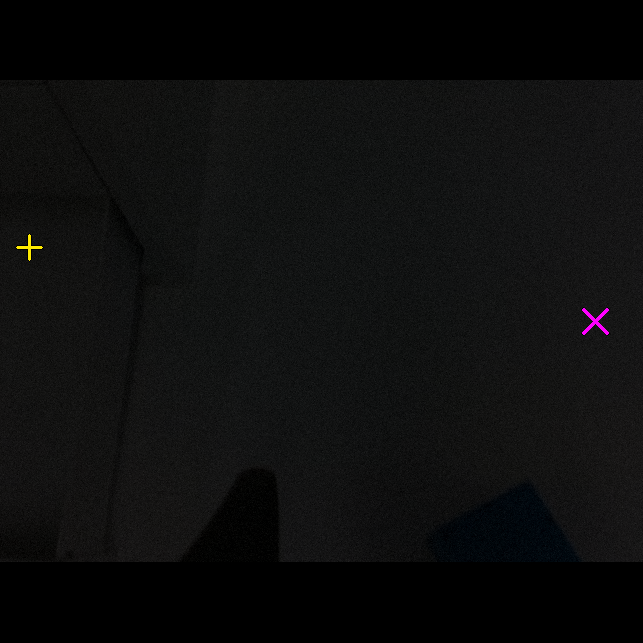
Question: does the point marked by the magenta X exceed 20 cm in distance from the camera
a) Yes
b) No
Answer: a

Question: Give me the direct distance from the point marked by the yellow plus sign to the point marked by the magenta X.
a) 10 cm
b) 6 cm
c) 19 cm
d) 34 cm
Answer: d

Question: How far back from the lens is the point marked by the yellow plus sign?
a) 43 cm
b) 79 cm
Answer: a

